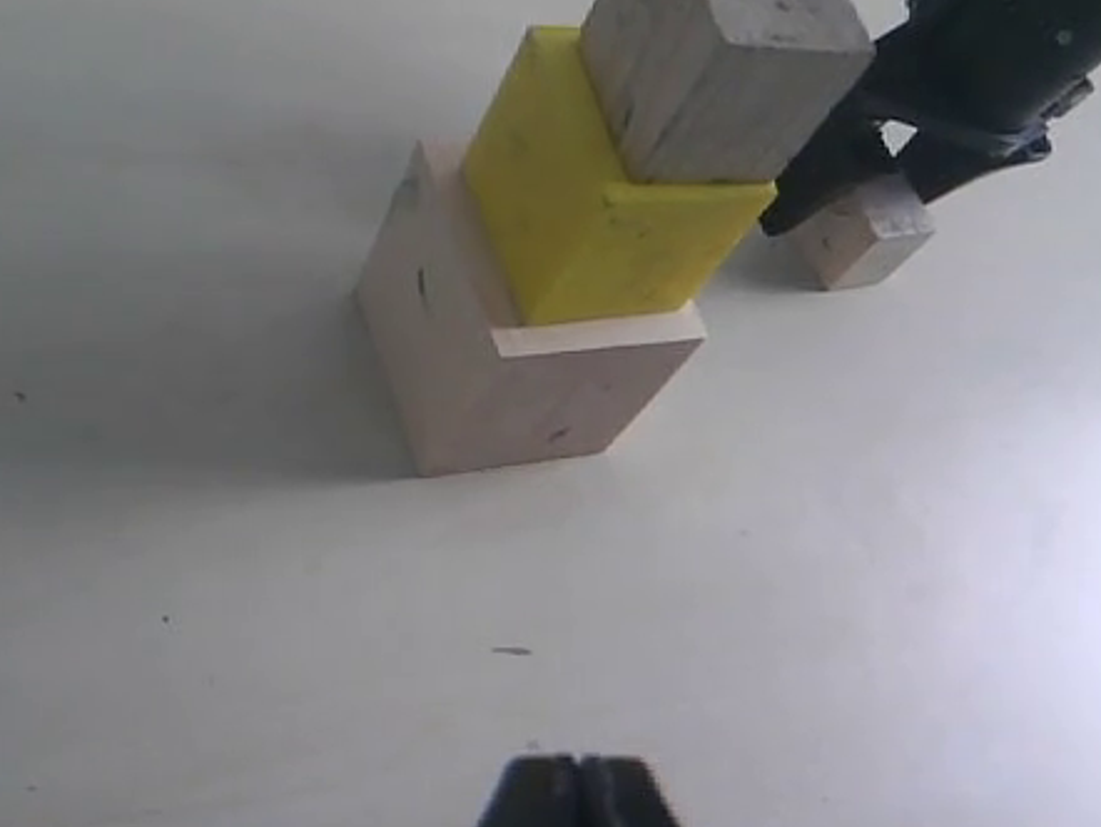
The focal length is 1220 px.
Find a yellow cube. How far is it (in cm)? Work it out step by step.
Pixel: (594, 242)
Edge pixels: (484, 123), (696, 292)
Apparent span = √((696 − 484)² + (292 − 123)²) = 271 px
Real span ≈ 8.3 cm
Distance = focal length × real span ÷ apparent span = 1220 × 8.3 ÷ 271 = 37.4 cm
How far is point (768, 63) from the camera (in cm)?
30.2
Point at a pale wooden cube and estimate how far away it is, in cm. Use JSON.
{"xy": [494, 389], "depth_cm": 38.3}
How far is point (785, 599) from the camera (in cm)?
47.1
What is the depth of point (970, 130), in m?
0.47
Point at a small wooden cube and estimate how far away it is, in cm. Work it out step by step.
Pixel: (870, 230)
Edge pixels: (815, 271), (918, 197)
Apparent span = √((918 − 815)² + (271 − 197)²) = 127 px
Real span ≈ 5.4 cm
Distance = focal length × real span ÷ apparent span = 1220 × 5.4 ÷ 127 = 51.9 cm
